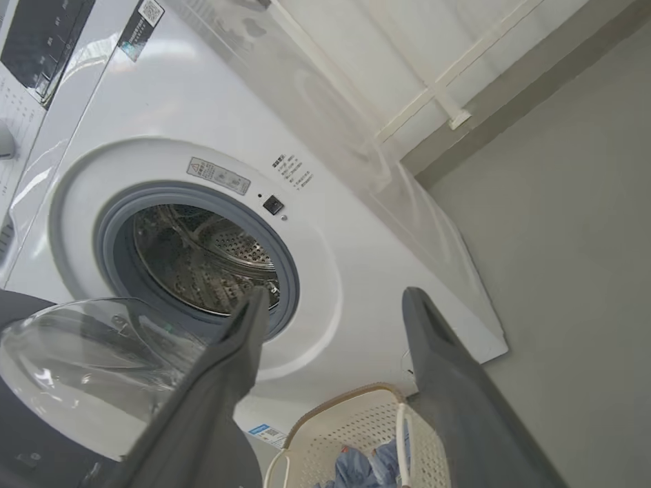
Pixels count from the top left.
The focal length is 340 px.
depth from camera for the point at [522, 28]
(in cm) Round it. 110
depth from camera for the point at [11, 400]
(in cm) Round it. 26
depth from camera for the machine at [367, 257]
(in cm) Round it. 47
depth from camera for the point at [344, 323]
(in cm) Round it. 54
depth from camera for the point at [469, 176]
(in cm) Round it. 105
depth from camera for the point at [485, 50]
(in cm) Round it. 104
